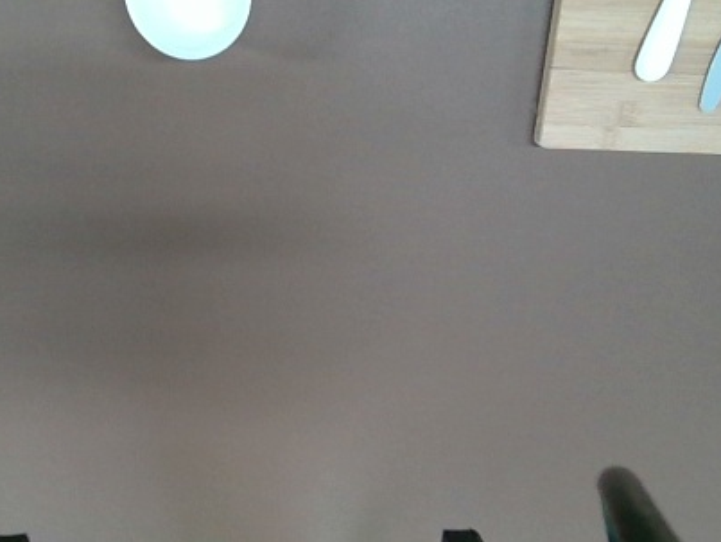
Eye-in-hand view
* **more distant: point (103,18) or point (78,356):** point (78,356)
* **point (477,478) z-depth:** 63.7 cm
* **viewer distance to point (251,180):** 52.6 cm
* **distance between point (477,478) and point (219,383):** 24.9 cm
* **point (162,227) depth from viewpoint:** 53.6 cm
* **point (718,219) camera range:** 55.3 cm
